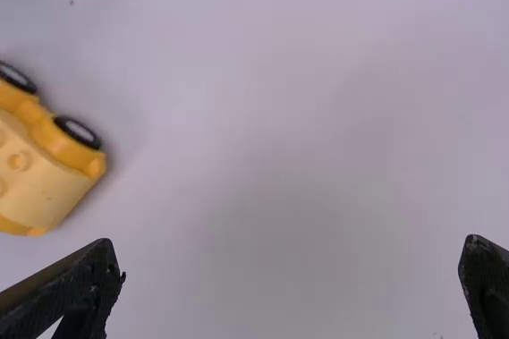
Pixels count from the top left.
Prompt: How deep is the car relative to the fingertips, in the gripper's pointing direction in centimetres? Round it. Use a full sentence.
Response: Moving straight along its axis, the tool tip reaches the level of the car after 8 centimeters.

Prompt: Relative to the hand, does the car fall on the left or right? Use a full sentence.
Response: To reach the car, the hand has to go left.

